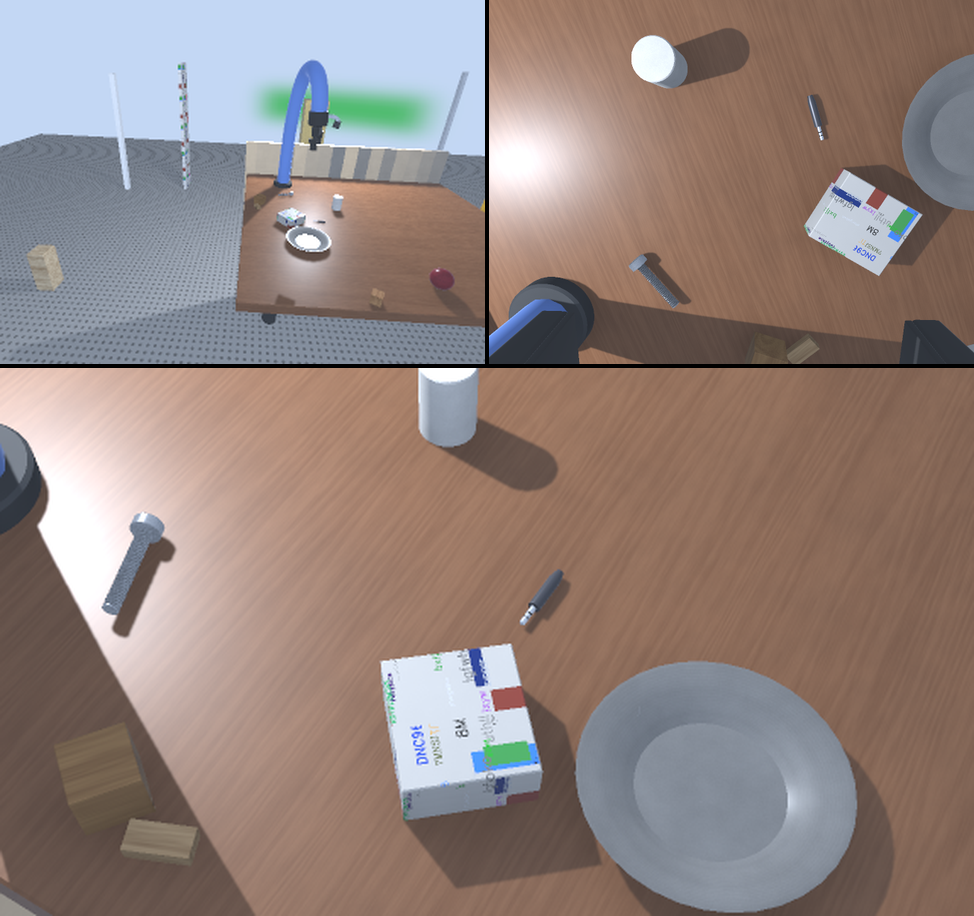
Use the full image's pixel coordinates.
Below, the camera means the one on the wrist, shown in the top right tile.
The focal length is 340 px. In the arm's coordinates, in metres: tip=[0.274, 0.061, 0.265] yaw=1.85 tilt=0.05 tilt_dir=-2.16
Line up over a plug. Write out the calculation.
Plug: pixel (815, 115)
Where the gripper would land: (748, 179)
Offset right in the picture ≈ 0.065 m
Offset up in the picture ≈ 0.066 m
Picture right, in the arm's axes = (cos(yaw), sin(yaw)) = (cos(1.85), sin(1.85)) = (-0.276, 0.961)
Picture up, in the arm's axes = (-sin(yaw), cos(yaw)) = (-0.961, -0.276)
Move = offset right × picture right + offset up × picture up = 0.065 × (-0.276, 0.961) + 0.066 × (-0.961, -0.276) = (-0.081, 0.044) m
Goal = tip + move = (0.274, 0.061) + (-0.081, 0.044) = (0.193, 0.105) m
Length of the move = √((-0.081)² + 0.044²) = 0.092 m
Lined up before the move (within 0.02 m)? 0.092 ≥ 0.02, so no
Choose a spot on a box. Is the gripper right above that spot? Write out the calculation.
Box: pixel (861, 221)
Where the gripper would land: (748, 179)
Offset right in the picture ≈ 0.107 m
Offset up in the picture ≈ -0.033 m
Picture right, in the arm's axes = (cos(yaw), sin(yaw)) = (cos(1.85), sin(1.85)) = (-0.276, 0.961)
Picture up, in the arm's axes = (-sin(yaw), cos(yaw)) = (-0.961, -0.276)
Move = offset right × picture right + offset up × picture up = 0.107 × (-0.276, 0.961) + (-0.033) × (-0.961, -0.276) = (0.002, 0.112) m
Goal = tip + move = (0.274, 0.061) + (0.002, 0.112) = (0.276, 0.173) m
Length of the move = √(0.002² + 0.112²) = 0.112 m
Lined up (within 0.02 m)? 0.112 ≥ 0.02, so no
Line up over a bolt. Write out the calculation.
Bolt: pixel (653, 280)
Where the gripper would land: (748, 179)
Offset right in the picture ≈ -0.100 m
Offset up in the picture ≈ -0.109 m
Picture right, in the arm's axes = (cos(yaw), sin(yaw)) = (cos(1.85), sin(1.85)) = (-0.276, 0.961)
Picture up, in the arm's axes = (-sin(yaw), cos(yaw)) = (-0.961, -0.276)
Move = offset right × picture right + offset up × picture up = -0.100 × (-0.276, 0.961) + (-0.109) × (-0.961, -0.276) = (0.132, -0.066) m
Goal = tip + move = (0.274, 0.061) + (0.132, -0.066) = (0.406, -0.005) m
Length of the move = √(0.132² + (-0.066)²) = 0.148 m
Lined up before the move (within 0.02 m)? 0.148 ≥ 0.02, so no
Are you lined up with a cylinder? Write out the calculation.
Cylinder: pixel (659, 62)
Where the gripper would land: (748, 179)
Offset right in the picture ≈ -0.075 m
Offset up in the picture ≈ 0.107 m
Picture right, in the arm's axes = (cos(yaw), sin(yaw)) = (cos(1.85), sin(1.85)) = (-0.276, 0.961)
Picture up, in the arm's axes = (-sin(yaw), cos(yaw)) = (-0.961, -0.276)
Move = offset right × picture right + offset up × picture up = -0.075 × (-0.276, 0.961) + 0.107 × (-0.961, -0.276) = (-0.082, -0.102) m
Goal = tip + move = (0.274, 0.061) + (-0.082, -0.102) = (0.192, -0.041) m
Length of the move = √((-0.082)² + (-0.102)²) = 0.131 m
Lined up (within 0.02 m)? 0.131 ≥ 0.02, so no
